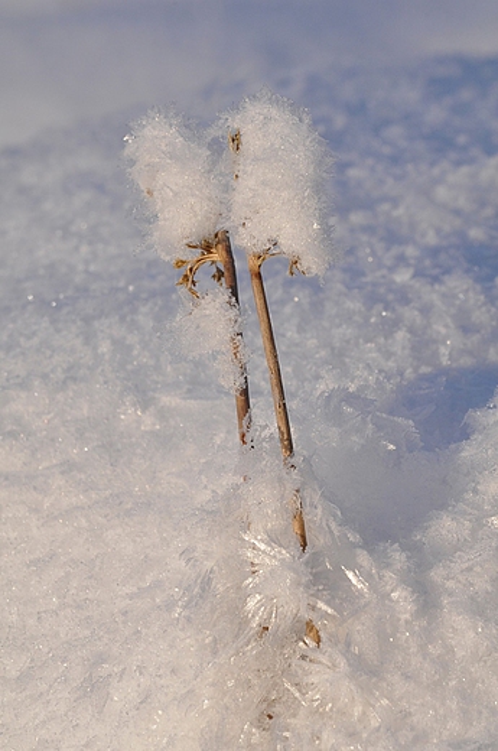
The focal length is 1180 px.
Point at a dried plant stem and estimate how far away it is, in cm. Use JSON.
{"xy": [274, 384], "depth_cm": 20.2}
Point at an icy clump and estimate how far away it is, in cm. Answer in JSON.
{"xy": [280, 181], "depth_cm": 19.9}
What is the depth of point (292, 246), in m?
0.200
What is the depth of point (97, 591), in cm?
25.2
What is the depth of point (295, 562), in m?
0.207
